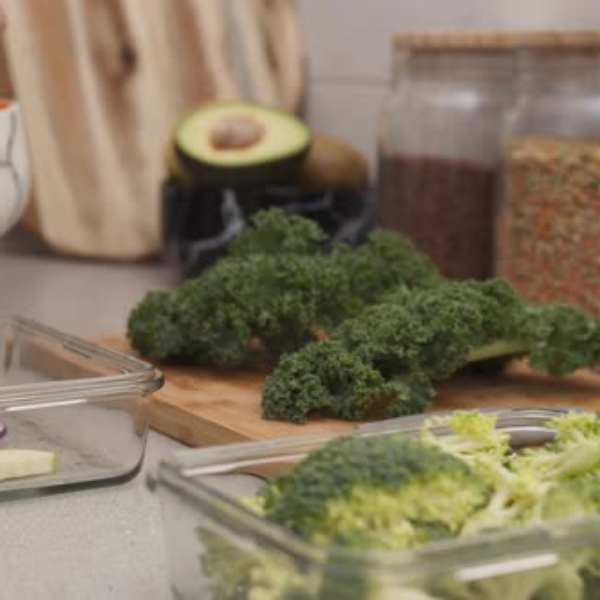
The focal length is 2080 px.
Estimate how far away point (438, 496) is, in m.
0.843
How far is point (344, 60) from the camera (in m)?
1.685
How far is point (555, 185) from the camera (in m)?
1.304
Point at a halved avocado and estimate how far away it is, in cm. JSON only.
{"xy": [241, 145], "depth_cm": 149.5}
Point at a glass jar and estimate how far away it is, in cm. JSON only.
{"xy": [445, 145], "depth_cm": 143.8}
